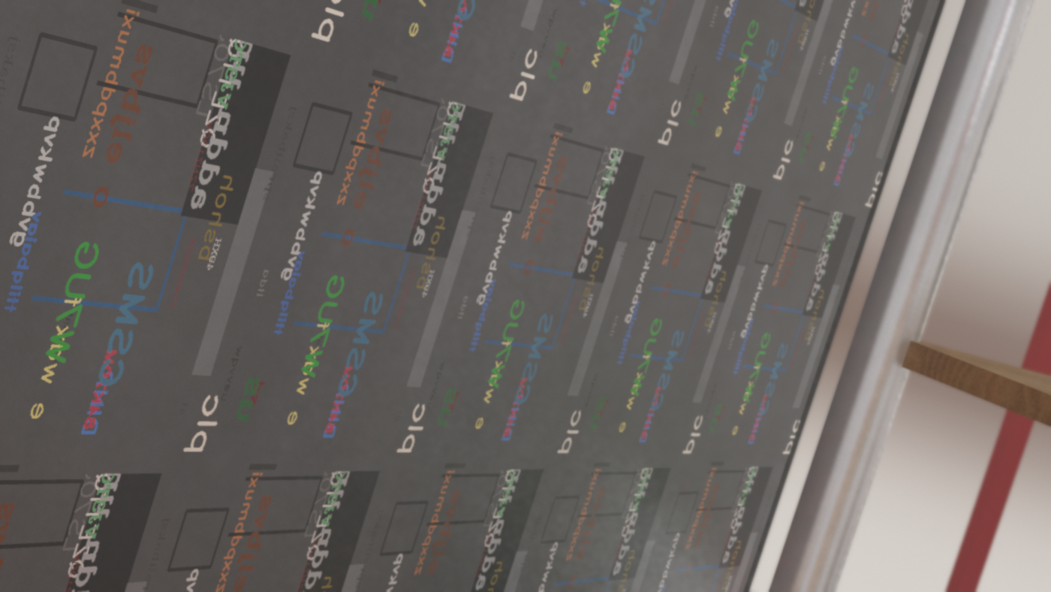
Input: Report the depth value at the point at [605, 585].
[A] 0.489 m [B] 0.843 m
Output: [B] 0.843 m
Input: Give me the range from the camera to the point at [405, 238].
[A] 0.641 m [B] 3.015 m [C] 6.542 m [D] 1.390 m
Output: [A] 0.641 m
Input: In this picture, how far from the camera is the point at [140, 450]?
[A] 0.260 m [B] 0.564 m
Output: [B] 0.564 m
